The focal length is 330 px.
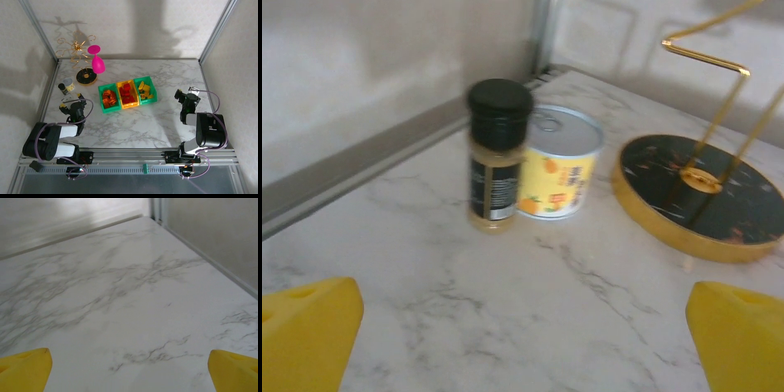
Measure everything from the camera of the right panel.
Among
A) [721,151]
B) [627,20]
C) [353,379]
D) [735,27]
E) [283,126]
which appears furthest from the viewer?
[627,20]

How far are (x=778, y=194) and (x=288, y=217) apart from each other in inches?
15.99

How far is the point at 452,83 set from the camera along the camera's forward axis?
1.320 ft

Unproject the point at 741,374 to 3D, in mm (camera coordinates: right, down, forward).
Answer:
(52, 42, 76)

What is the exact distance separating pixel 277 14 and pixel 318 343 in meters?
0.245

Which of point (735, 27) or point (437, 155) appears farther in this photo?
point (735, 27)

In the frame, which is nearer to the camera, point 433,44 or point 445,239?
point 445,239

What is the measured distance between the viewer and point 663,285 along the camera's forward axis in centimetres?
22.9

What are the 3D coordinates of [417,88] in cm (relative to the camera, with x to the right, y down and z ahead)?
(-11.7, -11.9, 35.8)

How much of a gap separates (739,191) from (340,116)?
0.366 metres

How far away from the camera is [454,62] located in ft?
1.264

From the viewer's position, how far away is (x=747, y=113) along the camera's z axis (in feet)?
1.388

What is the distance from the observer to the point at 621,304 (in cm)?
21.4

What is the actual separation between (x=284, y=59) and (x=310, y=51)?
2.0 centimetres

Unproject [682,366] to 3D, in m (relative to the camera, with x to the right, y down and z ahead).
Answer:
(0.093, 0.099, 0.189)

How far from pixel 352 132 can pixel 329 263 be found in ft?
0.503

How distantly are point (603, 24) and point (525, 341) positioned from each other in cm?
44.7

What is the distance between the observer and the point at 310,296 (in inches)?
3.05

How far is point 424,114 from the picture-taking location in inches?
15.21

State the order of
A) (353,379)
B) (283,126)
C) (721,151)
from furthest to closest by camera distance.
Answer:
(721,151)
(283,126)
(353,379)

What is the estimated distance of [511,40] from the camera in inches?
18.06

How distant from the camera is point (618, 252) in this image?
24.6cm

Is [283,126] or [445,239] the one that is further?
[283,126]
